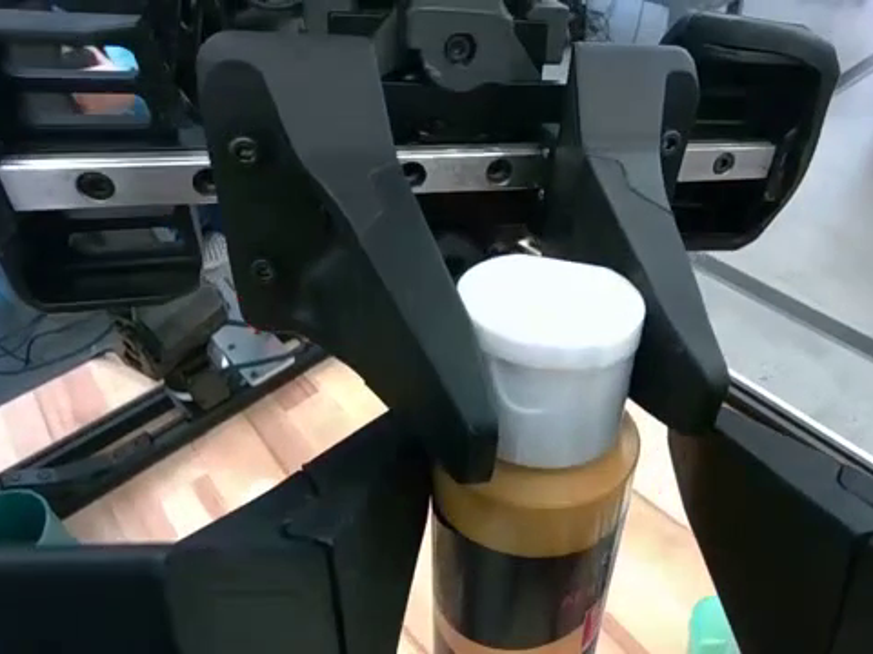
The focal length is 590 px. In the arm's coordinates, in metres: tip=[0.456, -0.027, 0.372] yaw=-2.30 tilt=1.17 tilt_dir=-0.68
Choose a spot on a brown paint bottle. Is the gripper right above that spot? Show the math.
Brown paint bottle: at (541, 456)
Where the gripper would land: (567, 423)
Gap right in the image: about -0.004 m
Gap up in the image: about -0.021 m
Image right, in the arm's axes = (cos(yaw), sin(yaw)) = (cos(-2.30), sin(-2.30)) = (-0.666, -0.746)
Image up, in the arm's axes = (-sin(yaw), cos(yaw)) = (0.746, -0.666)
Move = gap right * image right + gap up * image up = -0.004 * (-0.666, -0.746) + (-0.021) * (0.746, -0.666) = (-0.013, 0.017) m
Target = tip + move = (0.456, -0.027) + (-0.013, 0.017) = (0.443, -0.010) m
Distance to move = sqrt((-0.013)^2 + 0.017^2) = 0.021 m
Lined up (within 0.02 m)? 0.021 >= 0.02, so no
